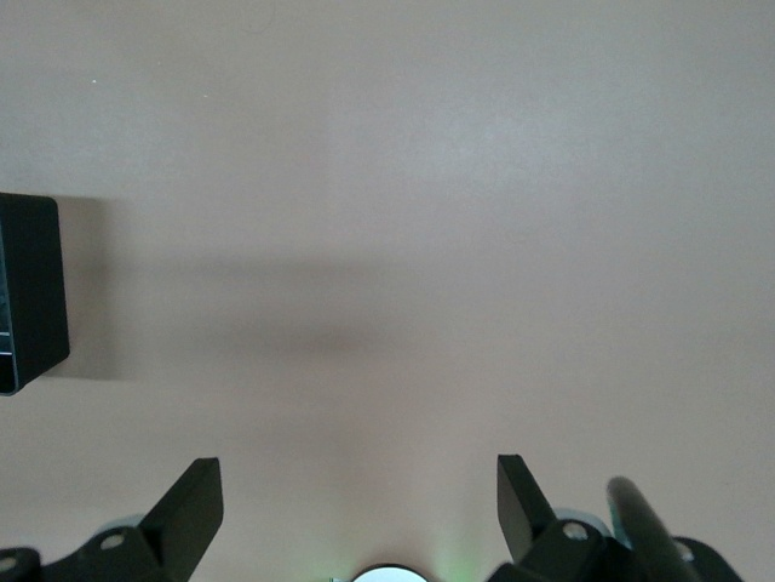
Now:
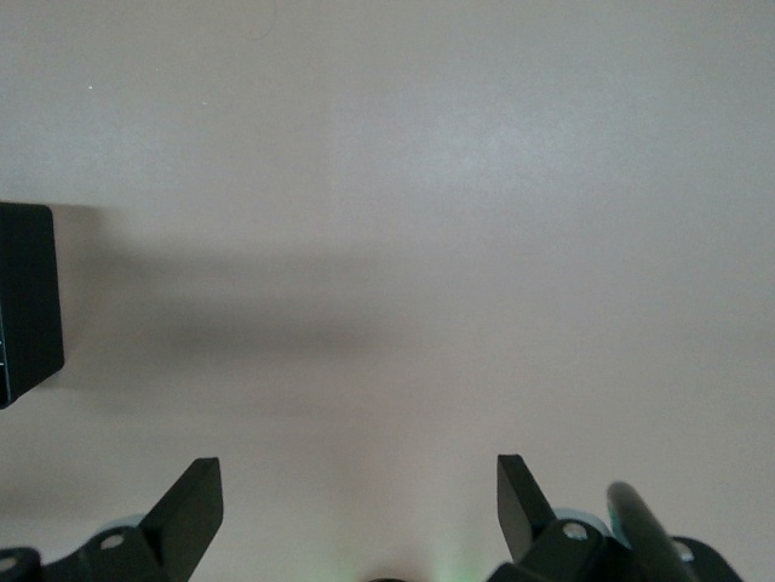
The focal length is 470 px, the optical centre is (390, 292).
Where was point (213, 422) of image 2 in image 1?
[216, 411]
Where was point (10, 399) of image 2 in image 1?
[17, 387]
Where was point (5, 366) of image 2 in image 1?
[13, 355]
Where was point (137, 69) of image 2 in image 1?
[139, 63]
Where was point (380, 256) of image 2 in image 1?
[379, 245]
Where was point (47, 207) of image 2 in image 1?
[52, 200]
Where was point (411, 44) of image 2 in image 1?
[407, 36]
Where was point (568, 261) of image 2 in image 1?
[563, 249]
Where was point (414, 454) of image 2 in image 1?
[413, 440]
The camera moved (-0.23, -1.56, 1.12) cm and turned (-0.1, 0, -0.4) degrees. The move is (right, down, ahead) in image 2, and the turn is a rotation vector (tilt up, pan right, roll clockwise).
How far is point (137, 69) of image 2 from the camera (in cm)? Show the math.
In image 1: (139, 63)
Lens distortion: small
Without the rotation = (139, 63) rotated by (0.1, 0, 0.4) degrees = (140, 60)
Shift in y = 60 - 69 = -9 px, too small to triangulate
Depth by eye: about 55.4 cm
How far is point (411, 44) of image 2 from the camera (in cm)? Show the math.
In image 1: (407, 36)
Lens distortion: small
Without the rotation = (407, 36) rotated by (0.1, 0, 0.4) degrees = (409, 35)
Shift in y = 35 - 44 = -9 px, too small to triangulate
Depth by eye: about 53.8 cm
